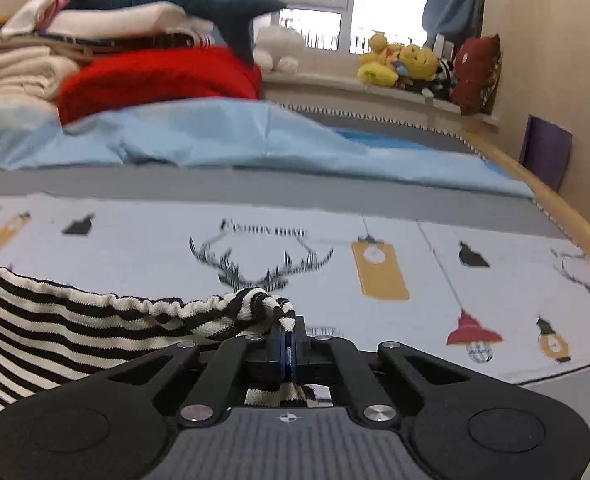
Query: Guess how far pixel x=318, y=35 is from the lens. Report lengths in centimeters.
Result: 168.5 cm
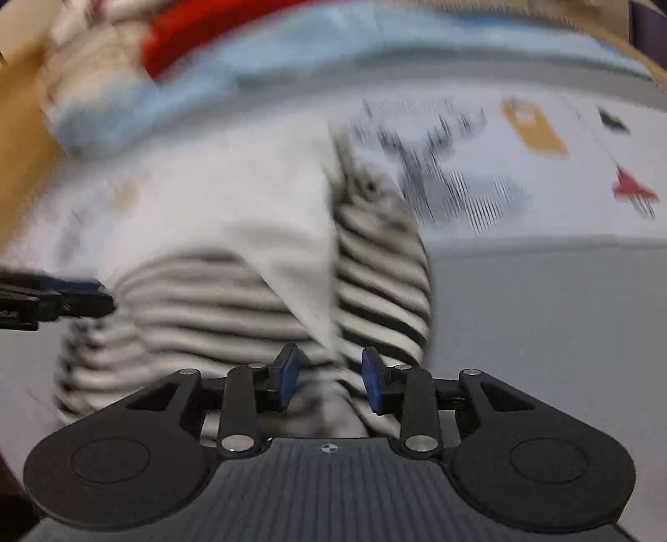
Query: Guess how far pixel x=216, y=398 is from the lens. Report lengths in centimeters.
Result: 8.4 cm
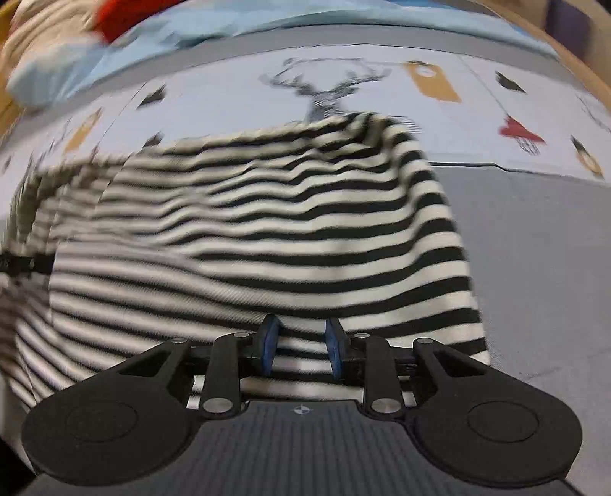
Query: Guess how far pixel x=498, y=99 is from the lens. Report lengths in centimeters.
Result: 29.0 cm
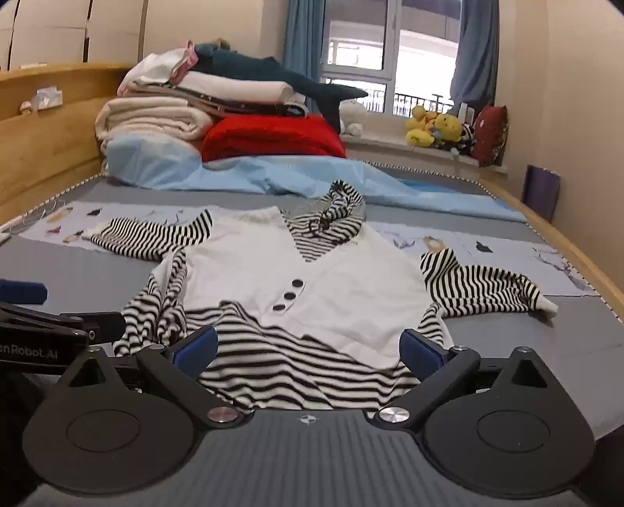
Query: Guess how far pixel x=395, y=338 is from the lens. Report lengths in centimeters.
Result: 39.9 cm
